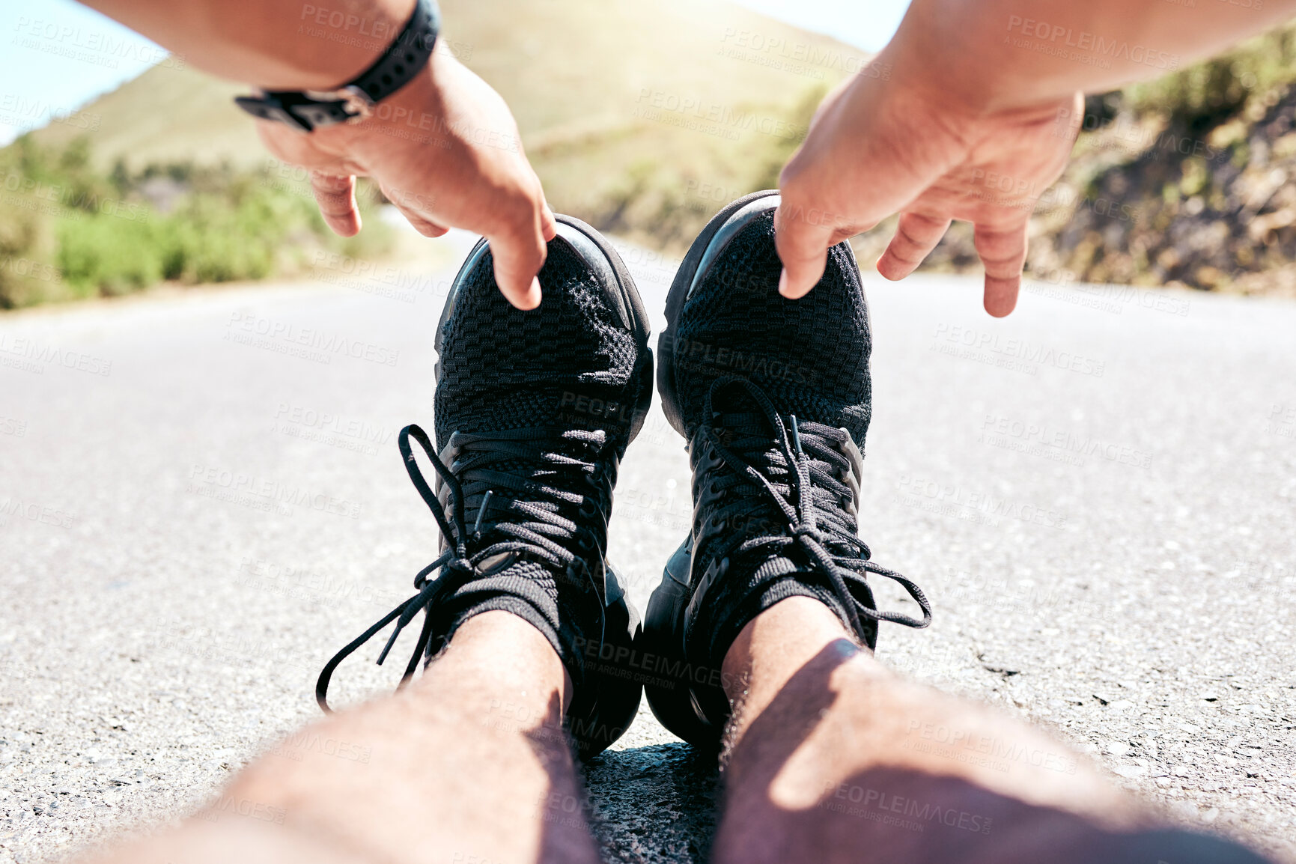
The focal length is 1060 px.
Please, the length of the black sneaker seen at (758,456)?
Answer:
28.0 centimeters
